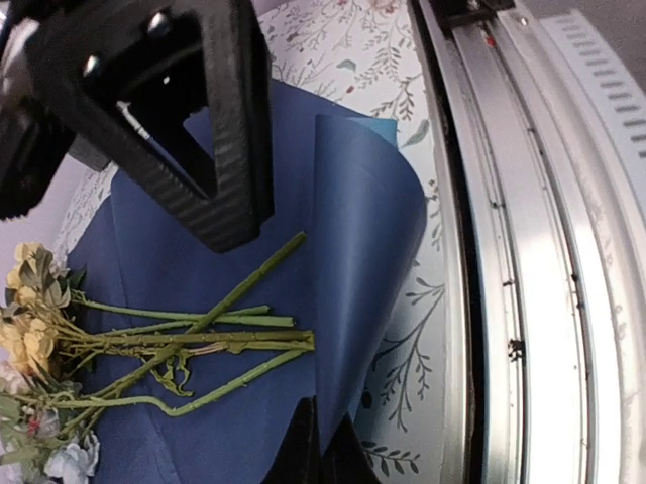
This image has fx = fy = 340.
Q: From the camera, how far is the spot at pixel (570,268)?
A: 0.126 m
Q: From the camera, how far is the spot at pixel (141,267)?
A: 0.299 m
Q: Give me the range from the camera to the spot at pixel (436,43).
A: 0.233 m
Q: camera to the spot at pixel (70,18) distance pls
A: 0.061 m
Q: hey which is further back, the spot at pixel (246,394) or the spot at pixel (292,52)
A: the spot at pixel (292,52)
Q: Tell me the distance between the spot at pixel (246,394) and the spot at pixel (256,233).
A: 0.129 m
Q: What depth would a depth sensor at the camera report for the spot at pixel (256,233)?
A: 0.094 m
